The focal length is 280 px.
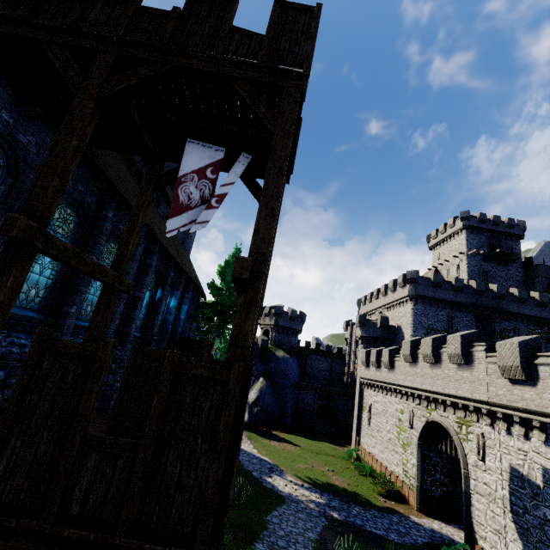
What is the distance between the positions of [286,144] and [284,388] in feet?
131

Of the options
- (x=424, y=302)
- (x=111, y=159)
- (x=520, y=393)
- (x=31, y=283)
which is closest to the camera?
(x=31, y=283)

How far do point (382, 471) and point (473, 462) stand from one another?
39.7ft

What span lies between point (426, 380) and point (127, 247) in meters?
22.5

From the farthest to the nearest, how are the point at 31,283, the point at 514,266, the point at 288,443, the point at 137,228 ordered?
1. the point at 514,266
2. the point at 288,443
3. the point at 31,283
4. the point at 137,228

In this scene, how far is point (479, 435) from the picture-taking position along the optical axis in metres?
15.9

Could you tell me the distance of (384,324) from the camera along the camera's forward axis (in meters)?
40.6

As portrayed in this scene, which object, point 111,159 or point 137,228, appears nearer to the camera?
point 137,228

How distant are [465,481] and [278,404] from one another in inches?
990

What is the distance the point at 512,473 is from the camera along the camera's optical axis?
45.1 ft

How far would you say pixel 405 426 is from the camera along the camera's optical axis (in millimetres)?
23594

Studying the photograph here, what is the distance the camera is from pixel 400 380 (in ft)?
81.5

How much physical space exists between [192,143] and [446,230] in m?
57.3

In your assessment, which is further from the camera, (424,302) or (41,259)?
(424,302)

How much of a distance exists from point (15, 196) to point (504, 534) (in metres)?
24.4

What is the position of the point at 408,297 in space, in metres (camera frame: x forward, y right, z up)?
(38.50, 18.71, -3.19)

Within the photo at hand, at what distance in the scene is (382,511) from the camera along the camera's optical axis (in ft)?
62.3

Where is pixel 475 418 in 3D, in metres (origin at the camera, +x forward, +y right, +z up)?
(16.34, 11.93, -8.50)

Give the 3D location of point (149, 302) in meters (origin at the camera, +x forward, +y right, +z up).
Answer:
(17.27, -7.90, -1.75)

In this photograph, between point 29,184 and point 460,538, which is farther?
point 460,538

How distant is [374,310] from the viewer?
49.9m

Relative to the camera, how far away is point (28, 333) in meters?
8.65

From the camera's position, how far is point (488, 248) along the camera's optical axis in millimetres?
47406
